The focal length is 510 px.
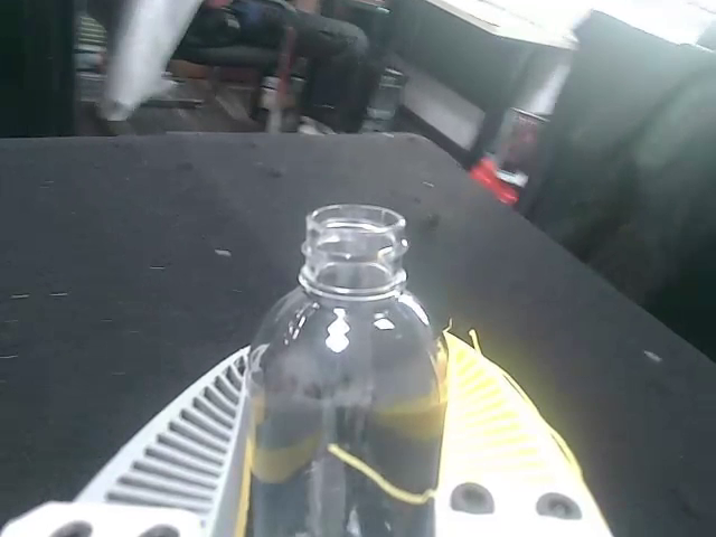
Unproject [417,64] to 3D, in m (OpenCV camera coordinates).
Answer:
(0.302, -0.812, 2.097)

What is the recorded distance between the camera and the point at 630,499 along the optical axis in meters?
0.272

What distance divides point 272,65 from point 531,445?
2045mm

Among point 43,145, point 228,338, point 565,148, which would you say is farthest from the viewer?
point 565,148

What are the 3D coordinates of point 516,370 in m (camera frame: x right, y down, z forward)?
(0.110, 0.070, 0.327)

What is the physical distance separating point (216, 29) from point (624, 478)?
1869mm

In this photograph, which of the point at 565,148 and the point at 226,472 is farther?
the point at 565,148

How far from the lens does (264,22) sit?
72.17 inches

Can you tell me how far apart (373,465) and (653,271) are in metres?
0.607

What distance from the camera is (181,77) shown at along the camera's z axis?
7.485ft

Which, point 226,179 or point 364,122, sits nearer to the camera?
point 226,179

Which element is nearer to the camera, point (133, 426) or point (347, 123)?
point (133, 426)

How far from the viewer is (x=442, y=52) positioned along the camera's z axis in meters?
1.977

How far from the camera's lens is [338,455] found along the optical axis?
0.304 ft

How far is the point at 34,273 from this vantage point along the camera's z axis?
0.904 feet

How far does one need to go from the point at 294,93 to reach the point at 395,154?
1635 millimetres

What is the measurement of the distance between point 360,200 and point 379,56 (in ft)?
6.259

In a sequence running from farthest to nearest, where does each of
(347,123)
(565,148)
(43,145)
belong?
(347,123)
(565,148)
(43,145)

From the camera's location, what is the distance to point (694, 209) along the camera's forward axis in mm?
537

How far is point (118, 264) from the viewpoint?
0.299 meters

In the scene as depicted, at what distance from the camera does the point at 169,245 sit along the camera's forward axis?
1.065 ft

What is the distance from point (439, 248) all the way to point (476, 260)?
32 millimetres

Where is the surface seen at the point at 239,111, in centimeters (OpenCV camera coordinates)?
(-45.0, -64.9, 219.8)
